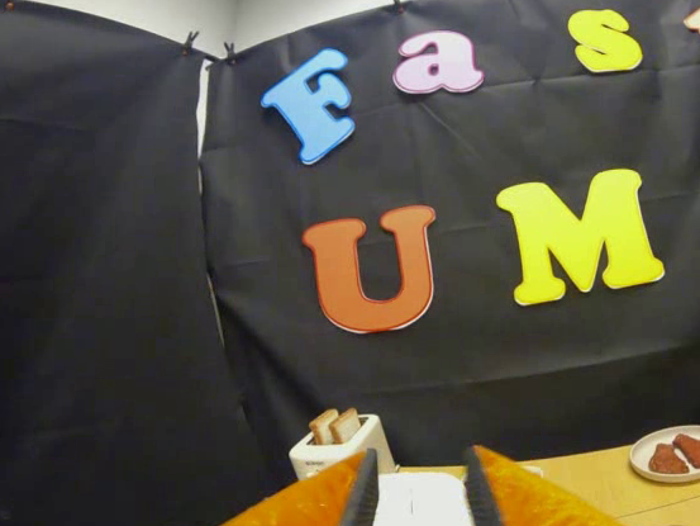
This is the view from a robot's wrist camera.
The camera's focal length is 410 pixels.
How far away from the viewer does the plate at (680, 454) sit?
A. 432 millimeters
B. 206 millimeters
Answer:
A
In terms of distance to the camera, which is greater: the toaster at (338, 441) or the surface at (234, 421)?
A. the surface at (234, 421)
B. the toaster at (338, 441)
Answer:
A
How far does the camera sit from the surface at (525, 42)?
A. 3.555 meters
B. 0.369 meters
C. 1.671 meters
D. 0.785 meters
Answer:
D
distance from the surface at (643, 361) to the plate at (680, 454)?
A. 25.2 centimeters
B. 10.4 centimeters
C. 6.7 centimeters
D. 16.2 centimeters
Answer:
A
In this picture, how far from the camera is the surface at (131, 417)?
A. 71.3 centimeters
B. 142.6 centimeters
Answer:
A
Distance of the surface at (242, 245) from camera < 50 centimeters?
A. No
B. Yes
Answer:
A
